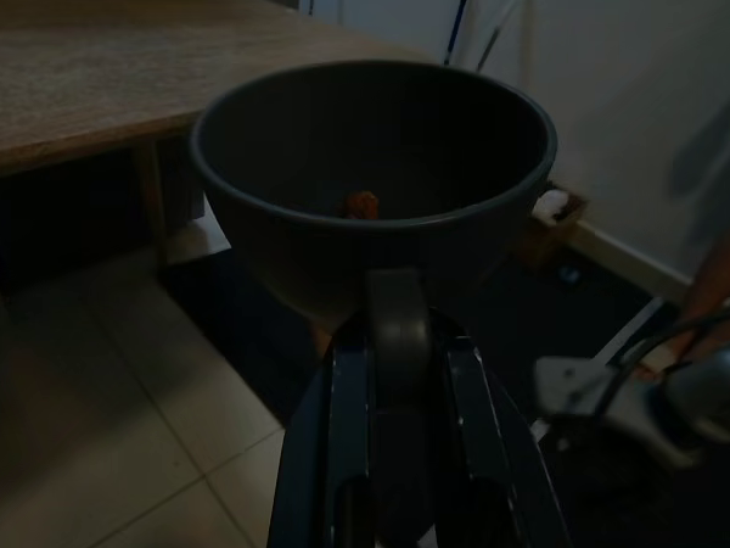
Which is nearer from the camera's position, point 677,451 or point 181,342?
point 677,451

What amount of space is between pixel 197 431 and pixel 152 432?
0.252 ft

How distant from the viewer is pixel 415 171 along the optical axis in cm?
18.1

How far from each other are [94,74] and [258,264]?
1.444 ft

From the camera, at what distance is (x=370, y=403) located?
7.4 cm

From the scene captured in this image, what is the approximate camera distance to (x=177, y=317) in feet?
3.50

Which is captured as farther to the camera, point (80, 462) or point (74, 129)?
point (80, 462)

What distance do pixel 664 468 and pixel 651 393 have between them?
4.7 cm

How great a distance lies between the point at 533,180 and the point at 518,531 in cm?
7.3

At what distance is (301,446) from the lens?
70 mm

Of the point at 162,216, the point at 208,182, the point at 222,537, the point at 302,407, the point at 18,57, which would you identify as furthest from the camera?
the point at 162,216

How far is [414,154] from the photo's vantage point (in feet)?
0.58

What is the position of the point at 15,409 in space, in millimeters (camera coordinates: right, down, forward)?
(-613, 238, 864)

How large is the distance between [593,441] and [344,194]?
25.4 cm

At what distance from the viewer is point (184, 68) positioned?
50.5cm

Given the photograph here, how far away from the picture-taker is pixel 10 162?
0.33m

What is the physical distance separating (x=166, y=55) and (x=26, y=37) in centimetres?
14.1

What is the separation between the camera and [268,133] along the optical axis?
166mm

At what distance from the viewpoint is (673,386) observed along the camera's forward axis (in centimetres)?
30.6

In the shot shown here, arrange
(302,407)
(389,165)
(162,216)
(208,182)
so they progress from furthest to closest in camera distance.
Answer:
(162,216) → (389,165) → (208,182) → (302,407)

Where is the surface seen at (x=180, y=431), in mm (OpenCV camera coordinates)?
(-328, 280, 881)

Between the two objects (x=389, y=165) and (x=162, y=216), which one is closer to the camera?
(x=389, y=165)

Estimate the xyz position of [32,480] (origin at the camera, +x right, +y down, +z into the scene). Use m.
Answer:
(-0.552, 0.342, 0.818)
